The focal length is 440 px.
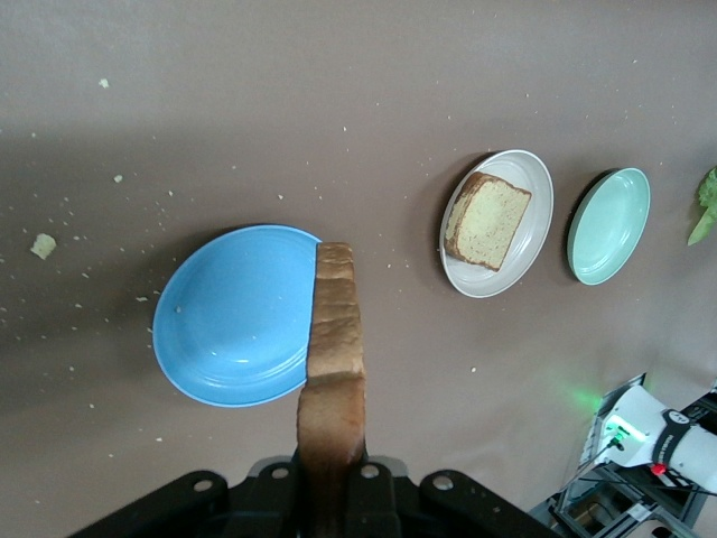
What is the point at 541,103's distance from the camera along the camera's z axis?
546mm

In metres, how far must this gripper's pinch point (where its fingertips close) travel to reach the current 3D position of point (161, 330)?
0.279

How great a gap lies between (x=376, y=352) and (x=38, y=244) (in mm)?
373

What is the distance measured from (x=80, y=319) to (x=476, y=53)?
47.0cm

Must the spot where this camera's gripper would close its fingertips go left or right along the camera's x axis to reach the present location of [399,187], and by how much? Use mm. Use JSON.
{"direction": "right", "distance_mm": 51}

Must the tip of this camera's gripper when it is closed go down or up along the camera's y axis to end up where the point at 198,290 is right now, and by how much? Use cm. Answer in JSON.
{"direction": "up", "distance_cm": 4.7}

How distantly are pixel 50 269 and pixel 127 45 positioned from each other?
0.592ft

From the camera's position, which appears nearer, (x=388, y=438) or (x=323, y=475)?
(x=323, y=475)

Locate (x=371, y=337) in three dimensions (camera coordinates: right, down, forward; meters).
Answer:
(0.011, 0.079, 0.543)

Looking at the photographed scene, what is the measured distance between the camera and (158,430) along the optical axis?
0.438 metres

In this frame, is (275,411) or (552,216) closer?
(275,411)

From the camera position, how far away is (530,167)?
21.84 inches

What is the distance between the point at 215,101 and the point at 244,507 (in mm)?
335

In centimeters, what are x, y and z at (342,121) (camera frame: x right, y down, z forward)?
(-2.0, -14.7, 41.9)

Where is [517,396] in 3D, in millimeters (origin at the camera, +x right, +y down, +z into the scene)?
(280, 221, 783)

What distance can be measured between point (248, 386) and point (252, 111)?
27.4 centimetres

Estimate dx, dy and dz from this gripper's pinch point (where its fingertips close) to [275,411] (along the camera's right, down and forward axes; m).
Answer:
(-0.092, 0.099, 0.343)

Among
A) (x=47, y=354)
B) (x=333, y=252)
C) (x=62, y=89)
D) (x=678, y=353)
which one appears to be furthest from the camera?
(x=678, y=353)

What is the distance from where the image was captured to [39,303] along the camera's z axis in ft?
1.123

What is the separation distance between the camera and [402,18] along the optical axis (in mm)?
413

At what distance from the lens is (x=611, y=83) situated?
23.63 inches

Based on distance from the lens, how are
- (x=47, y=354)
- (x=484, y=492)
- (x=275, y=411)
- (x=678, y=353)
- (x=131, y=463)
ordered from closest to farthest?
1. (x=484, y=492)
2. (x=47, y=354)
3. (x=131, y=463)
4. (x=275, y=411)
5. (x=678, y=353)

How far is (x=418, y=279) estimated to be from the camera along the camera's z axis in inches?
21.59

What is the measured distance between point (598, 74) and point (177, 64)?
536 mm

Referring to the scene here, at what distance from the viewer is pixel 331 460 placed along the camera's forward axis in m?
0.118

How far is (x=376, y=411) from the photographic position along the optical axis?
60.0 centimetres

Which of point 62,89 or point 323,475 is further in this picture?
point 62,89
